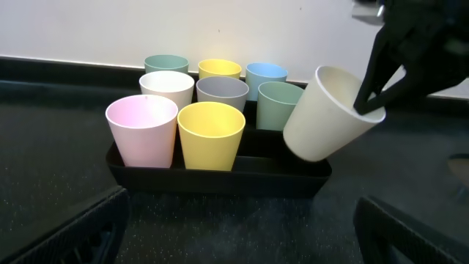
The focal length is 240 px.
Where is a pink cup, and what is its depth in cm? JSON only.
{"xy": [141, 114], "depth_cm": 30.3}
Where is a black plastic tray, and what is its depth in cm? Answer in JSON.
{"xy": [271, 160], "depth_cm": 36.3}
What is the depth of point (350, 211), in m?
0.299
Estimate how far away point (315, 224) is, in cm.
27.7
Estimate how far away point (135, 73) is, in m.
0.497
